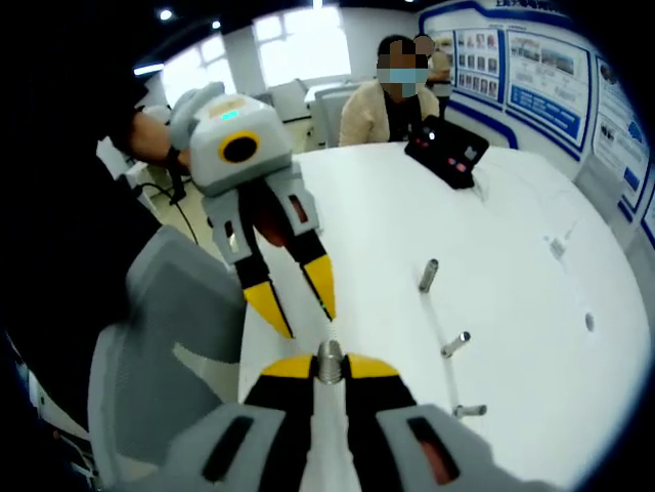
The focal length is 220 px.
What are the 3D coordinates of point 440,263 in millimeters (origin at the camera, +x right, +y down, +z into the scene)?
(166, 15, 296)

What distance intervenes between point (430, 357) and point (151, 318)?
34.5cm

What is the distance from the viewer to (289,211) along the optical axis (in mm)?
159

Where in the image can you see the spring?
(328, 359)

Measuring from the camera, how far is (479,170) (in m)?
0.462

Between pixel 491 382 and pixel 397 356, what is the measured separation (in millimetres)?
133

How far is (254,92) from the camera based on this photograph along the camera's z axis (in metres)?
3.098

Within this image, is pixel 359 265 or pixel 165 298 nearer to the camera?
pixel 165 298

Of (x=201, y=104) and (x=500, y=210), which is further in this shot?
(x=500, y=210)

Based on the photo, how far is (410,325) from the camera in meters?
0.244

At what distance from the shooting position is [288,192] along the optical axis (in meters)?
0.162

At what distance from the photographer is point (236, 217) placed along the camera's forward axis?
152 millimetres

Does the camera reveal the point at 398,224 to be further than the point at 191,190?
No

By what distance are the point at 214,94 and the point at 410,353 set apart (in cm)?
31.2

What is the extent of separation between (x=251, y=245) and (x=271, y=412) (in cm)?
12.5

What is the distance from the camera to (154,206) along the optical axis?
241.4cm

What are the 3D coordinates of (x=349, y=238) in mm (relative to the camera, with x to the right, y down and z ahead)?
(31, -26, 356)

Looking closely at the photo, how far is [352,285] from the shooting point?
0.295 metres
